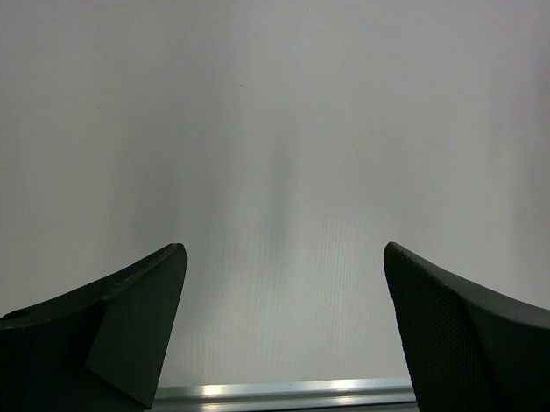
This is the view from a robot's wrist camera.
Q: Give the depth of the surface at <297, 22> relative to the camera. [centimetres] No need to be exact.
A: 36 cm
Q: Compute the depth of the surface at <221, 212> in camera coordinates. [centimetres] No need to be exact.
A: 34 cm
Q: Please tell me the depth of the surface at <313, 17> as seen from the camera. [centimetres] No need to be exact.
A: 36 cm
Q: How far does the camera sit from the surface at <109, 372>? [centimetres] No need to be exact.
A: 9 cm
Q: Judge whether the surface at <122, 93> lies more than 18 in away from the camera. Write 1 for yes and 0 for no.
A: 0
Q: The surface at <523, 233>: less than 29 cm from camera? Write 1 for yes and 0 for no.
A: 0
